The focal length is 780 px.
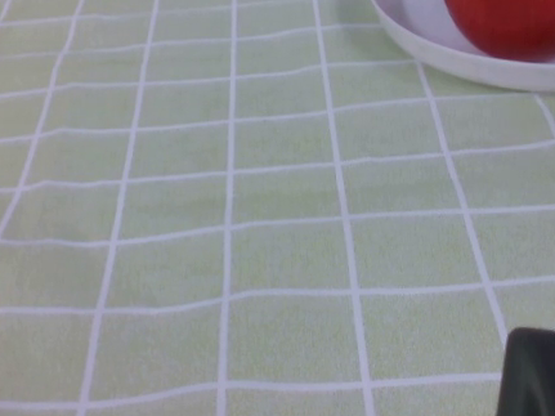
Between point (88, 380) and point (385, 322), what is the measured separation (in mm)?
103

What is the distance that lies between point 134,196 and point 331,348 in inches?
4.65

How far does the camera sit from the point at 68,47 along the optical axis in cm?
43.5

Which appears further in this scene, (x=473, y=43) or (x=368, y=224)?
(x=473, y=43)

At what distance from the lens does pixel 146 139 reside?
362mm

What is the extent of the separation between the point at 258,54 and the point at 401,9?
8.1 centimetres

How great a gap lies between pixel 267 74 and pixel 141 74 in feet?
0.220

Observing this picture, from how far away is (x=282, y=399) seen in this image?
24.9cm

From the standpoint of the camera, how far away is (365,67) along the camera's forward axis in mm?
392

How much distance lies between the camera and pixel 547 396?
0.290ft

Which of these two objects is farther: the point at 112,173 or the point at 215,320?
the point at 112,173

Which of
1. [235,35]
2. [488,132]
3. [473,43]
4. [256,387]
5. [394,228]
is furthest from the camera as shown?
[235,35]

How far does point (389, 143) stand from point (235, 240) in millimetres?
86

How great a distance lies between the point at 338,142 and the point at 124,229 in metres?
0.103

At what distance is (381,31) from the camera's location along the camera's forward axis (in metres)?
0.416

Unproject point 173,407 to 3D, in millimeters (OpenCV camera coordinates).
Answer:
(-34, 65, 250)

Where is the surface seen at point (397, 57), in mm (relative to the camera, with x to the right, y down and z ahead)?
(60, -76, 396)

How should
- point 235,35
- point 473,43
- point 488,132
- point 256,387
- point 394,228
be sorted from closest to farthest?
point 256,387 → point 394,228 → point 488,132 → point 473,43 → point 235,35

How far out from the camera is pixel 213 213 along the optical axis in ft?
1.048

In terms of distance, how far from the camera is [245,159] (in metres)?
0.345

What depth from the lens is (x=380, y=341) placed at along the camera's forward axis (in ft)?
0.862

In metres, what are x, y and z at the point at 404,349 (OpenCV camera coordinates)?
(0.043, 0.047, 0.260)

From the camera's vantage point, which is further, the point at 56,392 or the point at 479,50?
the point at 479,50
